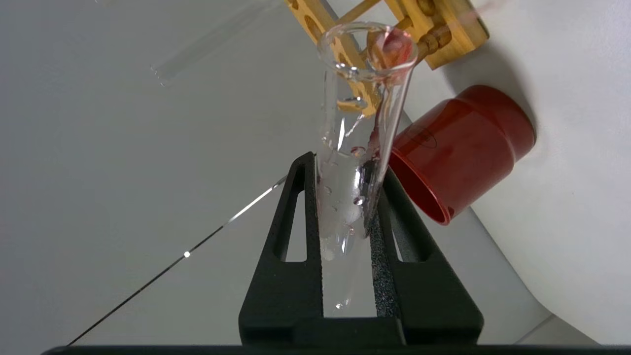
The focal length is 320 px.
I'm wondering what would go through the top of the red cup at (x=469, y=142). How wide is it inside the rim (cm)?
7.4
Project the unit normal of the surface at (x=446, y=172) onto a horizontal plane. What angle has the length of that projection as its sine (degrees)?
78
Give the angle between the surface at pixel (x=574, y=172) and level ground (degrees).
0
